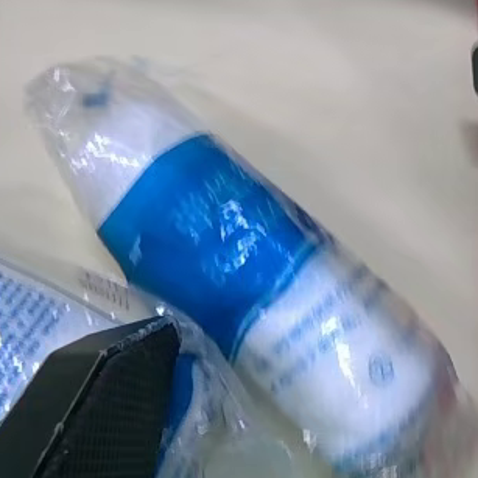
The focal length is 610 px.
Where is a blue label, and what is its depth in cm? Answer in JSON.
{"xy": [203, 234], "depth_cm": 13.5}
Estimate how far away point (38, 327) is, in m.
0.133
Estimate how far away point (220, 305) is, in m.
0.135
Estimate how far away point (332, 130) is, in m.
0.200
